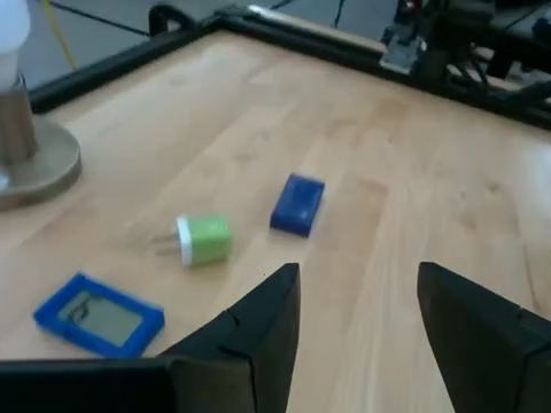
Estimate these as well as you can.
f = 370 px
- Pick the dark blue block located at 295,204 as your reference: is the blue framed rectangle to the left or to the right in the frame?
= left
- In the robot's view, is the blue framed rectangle wider than 0.055 meters?
= Nope.
- Quick one: in the image, is the dark blue block located at 295,204 down or up from the blue framed rectangle?
= up
